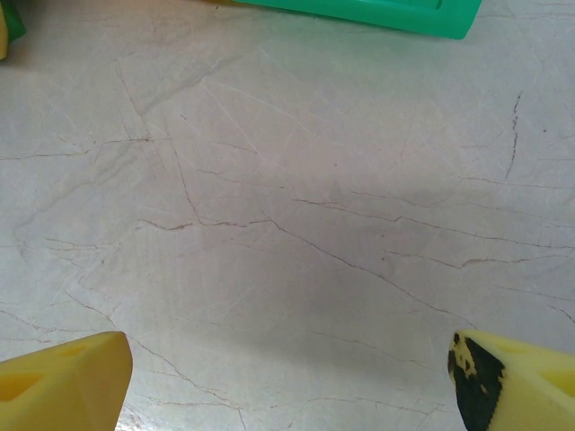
Q: Guess how far the spot at (x=258, y=318) is from the lens. Use m. Roughly is fine.
A: Around 0.16m.
Q: Could you estimate how far the spot at (x=77, y=285) is from the camera (m)? Roughly is fine.
A: Around 0.18m.
Q: Roughly how far is the spot at (x=154, y=408) from the spot at (x=77, y=285) in the actual scene (m)? Roughly is fine.
A: Around 0.07m.
Q: Can you tell how far the spot at (x=208, y=18) is from the camera (m)? Roughly is fine.
A: Around 0.20m.
Q: Which is nearer to the camera, would you say: the spot at (x=154, y=408) or the spot at (x=86, y=210)?
A: The spot at (x=154, y=408).
Q: Say the depth of the spot at (x=510, y=44). Use m. Roughly is fine.
A: Around 0.18m.
